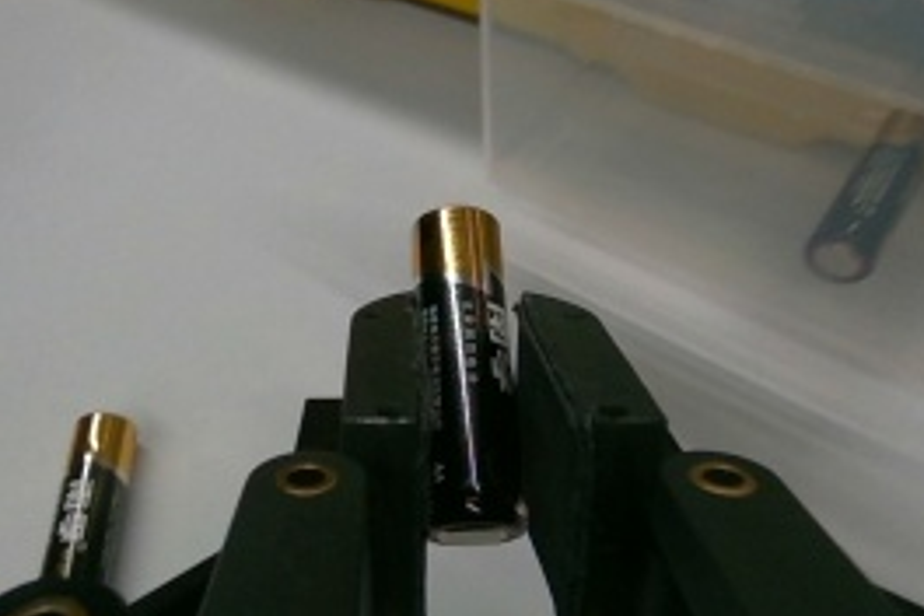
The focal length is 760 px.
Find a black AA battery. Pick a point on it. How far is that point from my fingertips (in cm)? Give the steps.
Where the fingertips would meet: pixel (461, 355), depth ≈ 11.2 cm
Black AA battery: pixel (99, 456), depth ≈ 16.9 cm
Forward = object depth − fingertip depth = 16.9 − 11.2 = 5.7 cm
Right of the fingertips ≈ -7.6 cm
Down from the fingertips ≈ 2.6 cm
Straight-line distance = √(forward² + right² + down²) = √(5.7² + (-7.6)² + 2.6²) = 9.8 cm
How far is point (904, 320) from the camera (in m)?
0.182
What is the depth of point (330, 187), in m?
0.232
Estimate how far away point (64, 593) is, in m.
0.060
